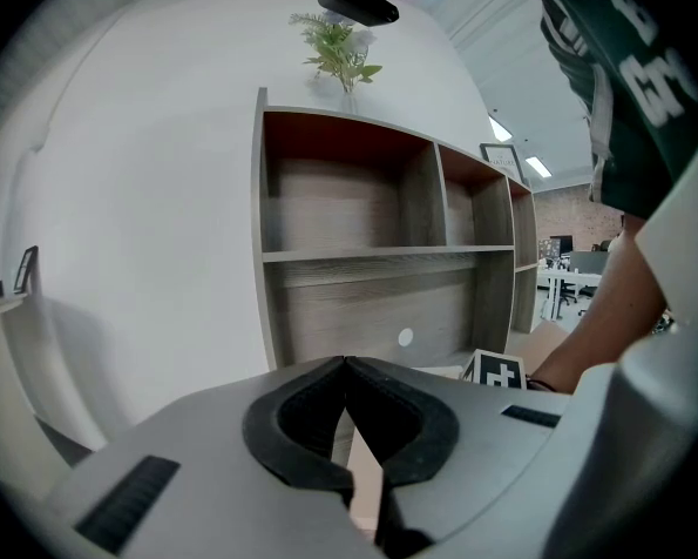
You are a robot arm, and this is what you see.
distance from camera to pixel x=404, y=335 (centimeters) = 45.8
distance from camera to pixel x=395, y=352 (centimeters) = 45.7
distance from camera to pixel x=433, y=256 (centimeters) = 45.7
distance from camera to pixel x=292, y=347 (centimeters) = 36.3
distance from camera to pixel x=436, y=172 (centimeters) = 29.4
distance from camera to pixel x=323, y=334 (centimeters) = 38.4
